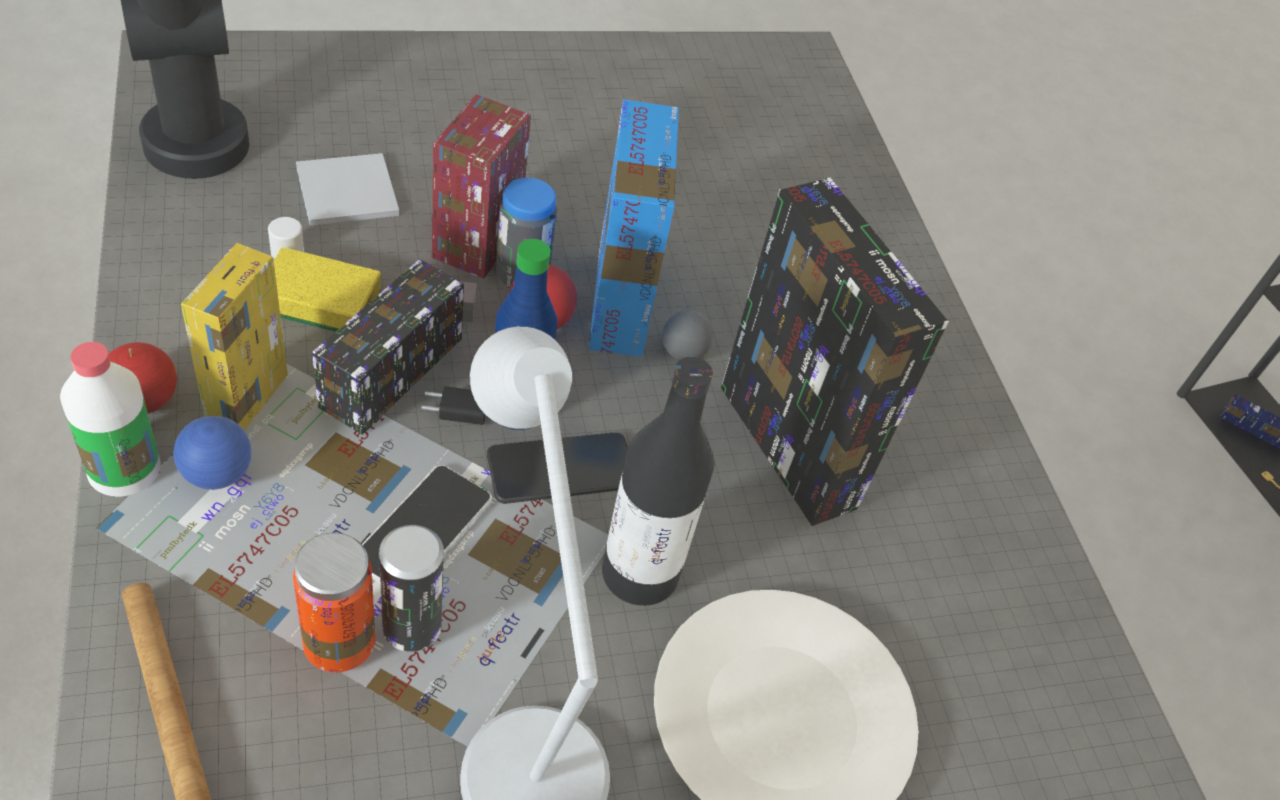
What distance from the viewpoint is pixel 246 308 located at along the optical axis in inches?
44.99

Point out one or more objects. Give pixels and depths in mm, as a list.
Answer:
- jar (523, 222): 1332 mm
- plate (784, 703): 1125 mm

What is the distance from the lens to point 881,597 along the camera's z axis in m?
1.217

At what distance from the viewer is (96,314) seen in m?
1.305

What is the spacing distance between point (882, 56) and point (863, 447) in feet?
7.668

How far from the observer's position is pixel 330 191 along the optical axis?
1460 mm

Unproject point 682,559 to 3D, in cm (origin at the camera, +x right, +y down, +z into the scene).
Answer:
(3.9, 14.7, 113.8)

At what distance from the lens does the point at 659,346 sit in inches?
54.67

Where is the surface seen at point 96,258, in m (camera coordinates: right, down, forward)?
(-1.073, -0.279, 2.430)

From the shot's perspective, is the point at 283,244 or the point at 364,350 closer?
the point at 364,350

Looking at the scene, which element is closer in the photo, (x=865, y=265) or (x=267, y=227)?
(x=865, y=265)

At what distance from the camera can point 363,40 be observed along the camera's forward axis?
166.8 cm

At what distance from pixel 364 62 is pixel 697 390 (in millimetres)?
906

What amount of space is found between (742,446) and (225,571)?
0.534 m

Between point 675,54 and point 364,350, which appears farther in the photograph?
point 675,54

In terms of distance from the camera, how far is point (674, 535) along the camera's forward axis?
1.084 meters

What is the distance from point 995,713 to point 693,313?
20.29 inches

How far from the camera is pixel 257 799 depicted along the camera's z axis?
1.008 meters
